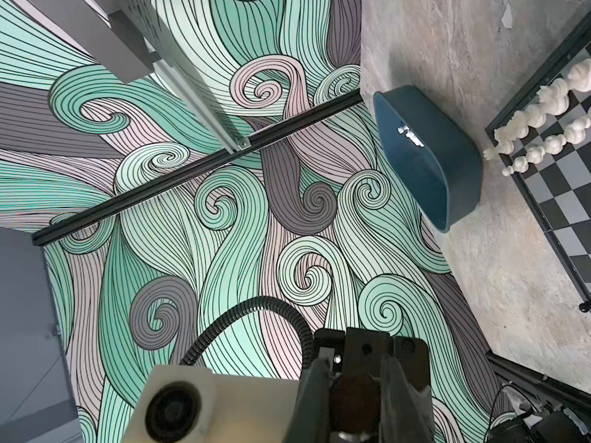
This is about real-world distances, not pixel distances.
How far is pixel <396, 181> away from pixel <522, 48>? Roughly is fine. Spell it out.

Sixty-two centimetres

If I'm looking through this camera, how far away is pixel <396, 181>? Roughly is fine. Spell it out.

Eighty-seven centimetres

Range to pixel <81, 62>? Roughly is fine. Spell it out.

Fifty-eight centimetres

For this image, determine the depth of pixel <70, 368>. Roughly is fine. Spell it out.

Ninety-four centimetres

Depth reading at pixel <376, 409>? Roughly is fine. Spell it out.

Seven centimetres

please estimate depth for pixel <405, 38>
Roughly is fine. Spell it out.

Forty-eight centimetres

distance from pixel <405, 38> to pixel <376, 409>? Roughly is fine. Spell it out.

Fifty-four centimetres

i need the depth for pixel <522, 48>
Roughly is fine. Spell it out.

Twenty-six centimetres

